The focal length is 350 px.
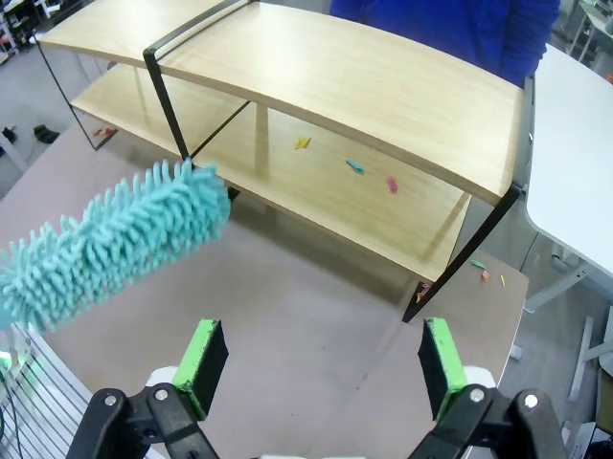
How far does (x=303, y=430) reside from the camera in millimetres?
458

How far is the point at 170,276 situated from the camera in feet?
1.904

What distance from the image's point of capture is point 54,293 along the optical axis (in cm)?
27.0

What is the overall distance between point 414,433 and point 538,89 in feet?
3.579

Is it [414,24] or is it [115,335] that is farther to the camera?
[414,24]

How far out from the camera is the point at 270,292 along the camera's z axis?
1.864 ft

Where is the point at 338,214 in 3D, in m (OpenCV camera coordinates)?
(0.041, -0.028, 0.450)

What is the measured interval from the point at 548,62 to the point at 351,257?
1214mm

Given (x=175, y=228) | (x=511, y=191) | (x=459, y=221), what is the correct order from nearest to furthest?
(x=511, y=191), (x=175, y=228), (x=459, y=221)

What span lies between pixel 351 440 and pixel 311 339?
0.172m

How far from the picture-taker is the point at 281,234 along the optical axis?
62.2 cm

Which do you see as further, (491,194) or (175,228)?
(175,228)

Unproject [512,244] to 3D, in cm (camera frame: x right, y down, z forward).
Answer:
(100.1, 3.9, 147.6)

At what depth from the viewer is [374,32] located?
372mm

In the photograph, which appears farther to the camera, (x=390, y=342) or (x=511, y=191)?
(x=390, y=342)

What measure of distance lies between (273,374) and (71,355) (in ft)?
1.242

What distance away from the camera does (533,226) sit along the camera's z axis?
63.5 centimetres

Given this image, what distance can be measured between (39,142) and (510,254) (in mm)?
3154

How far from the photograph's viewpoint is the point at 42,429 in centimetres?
53.2

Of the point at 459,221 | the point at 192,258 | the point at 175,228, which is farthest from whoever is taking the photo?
the point at 192,258

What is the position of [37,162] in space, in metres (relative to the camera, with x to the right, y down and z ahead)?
(-0.744, -0.206, 0.735)

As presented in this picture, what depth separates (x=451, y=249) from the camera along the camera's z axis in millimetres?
423

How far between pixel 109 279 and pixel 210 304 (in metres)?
0.260
